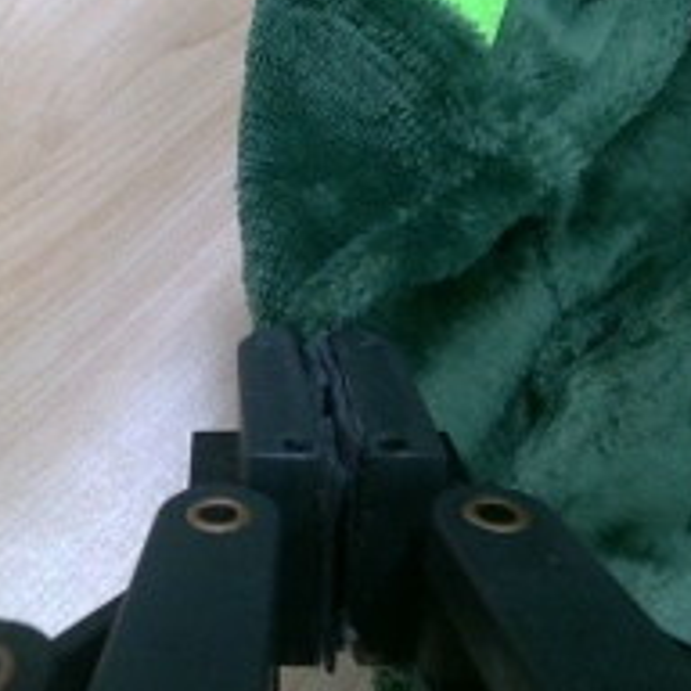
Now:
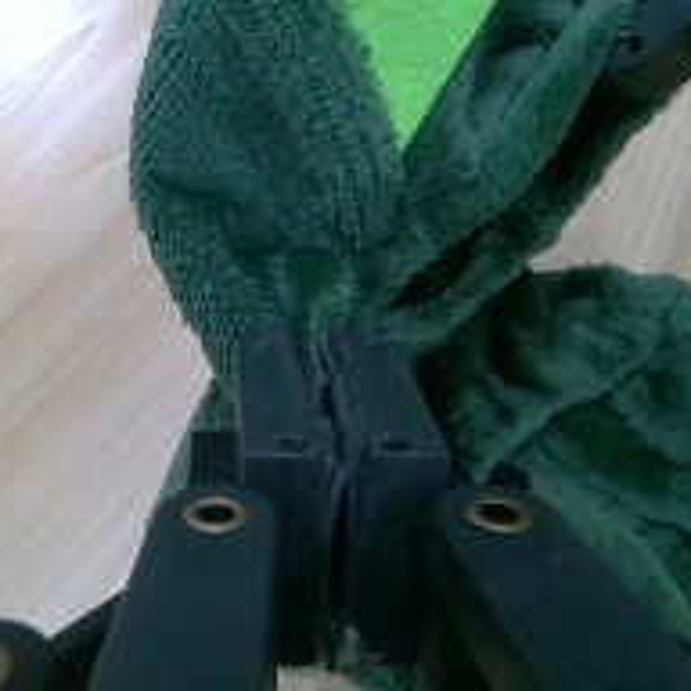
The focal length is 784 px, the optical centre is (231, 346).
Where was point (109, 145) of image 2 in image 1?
[193, 29]
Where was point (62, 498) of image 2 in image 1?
[133, 475]
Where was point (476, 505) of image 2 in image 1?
on the gripper
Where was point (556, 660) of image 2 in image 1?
on the gripper
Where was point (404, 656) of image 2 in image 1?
on the gripper
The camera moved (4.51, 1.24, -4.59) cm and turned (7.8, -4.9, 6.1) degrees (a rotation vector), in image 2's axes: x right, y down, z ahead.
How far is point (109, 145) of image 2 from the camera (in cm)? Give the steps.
Match in image 1: (193, 29)
Lens distortion: small
Without the rotation = (193, 29) rotated by (-7.8, 4.9, -6.1) degrees = (234, 150)
Shift in x = 234 − 109 = 125 px
Pixels from centre = 234 − 231 = 3 px
Depth = (focal length × move right − pixels from centre × move ahead) ÷ shift = (784 × 4.51 − 3 × (-4.59)) ÷ 125 = (3535.84 − (-13.77)) ÷ 125 = 3549.61 ÷ 125 = 28.4 cm
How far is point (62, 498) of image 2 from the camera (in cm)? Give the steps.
Match in image 1: (133, 475)
Lens distortion: small
Without the rotation = (133, 475) rotated by (-7.8, 4.9, -6.1) degrees = (219, 593)
Shift in x = 219 − 62 = 157 px
Pixels from centre = 219 − 231 = -12 px
Depth = (focal length × move right − pixels from centre × move ahead) ÷ shift = (784 × 4.51 − (-12) × (-4.59)) ÷ 157 = (3535.84 − 55.08) ÷ 157 = 3480.76 ÷ 157 = 22.2 cm
